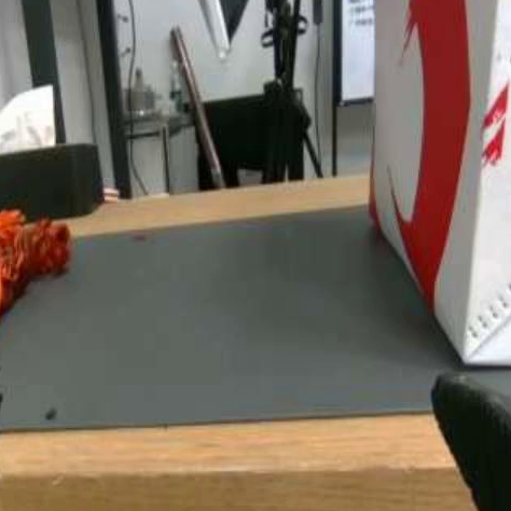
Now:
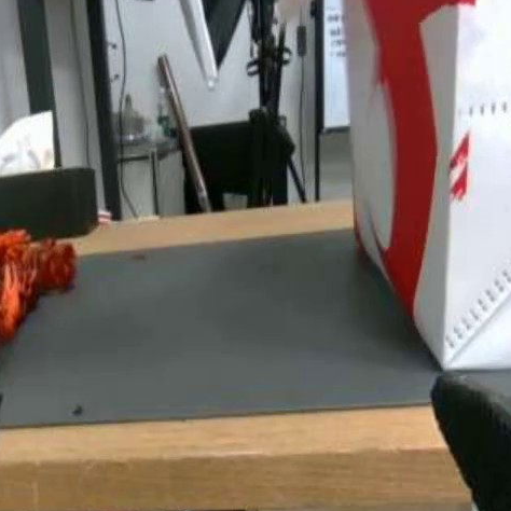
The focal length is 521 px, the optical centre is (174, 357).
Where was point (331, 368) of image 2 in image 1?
[337, 365]
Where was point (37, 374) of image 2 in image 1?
[13, 370]
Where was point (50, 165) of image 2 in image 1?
[51, 142]
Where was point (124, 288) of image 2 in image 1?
[118, 272]
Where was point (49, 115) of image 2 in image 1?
[49, 90]
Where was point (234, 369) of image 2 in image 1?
[228, 365]
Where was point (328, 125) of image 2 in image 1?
[345, 97]
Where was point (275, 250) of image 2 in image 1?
[283, 229]
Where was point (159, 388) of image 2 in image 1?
[143, 387]
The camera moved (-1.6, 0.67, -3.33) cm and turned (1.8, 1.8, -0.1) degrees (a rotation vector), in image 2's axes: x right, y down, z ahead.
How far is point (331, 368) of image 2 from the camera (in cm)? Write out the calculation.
Match in image 1: (337, 365)
Lens distortion: small
Without the rotation = (337, 365) rotated by (-1.8, -1.8, 0.1) degrees = (319, 382)
Parallax in y = 382 - 368 = 14 px
Pixels from centre = 382 - 357 = 25 px
Depth = (focal length · move down - pixels from centre · move ahead) / parallax = (521 · 0.67 - 25 · (-3.33)) / 14 = (349.07 - (-83.25)) / 14 = 432.32 / 14 = 30.9 cm
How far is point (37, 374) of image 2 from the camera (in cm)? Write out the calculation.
Match in image 1: (13, 370)
Lens distortion: small
Without the rotation = (13, 370) rotated by (-1.8, -1.8, 0.1) degrees = (-5, 386)
Parallax in x = -5 - 37 = -42 px
Pixels from centre = -5 - 174 = -179 px
Depth = (focal length · move right - pixels from centre · move ahead) / parallax = (521 · (-1.6) - (-179) · (-3.33)) / (-42) = (-833.6 - 596.07) / (-42) = -1429.67 / (-42) = 34.0 cm
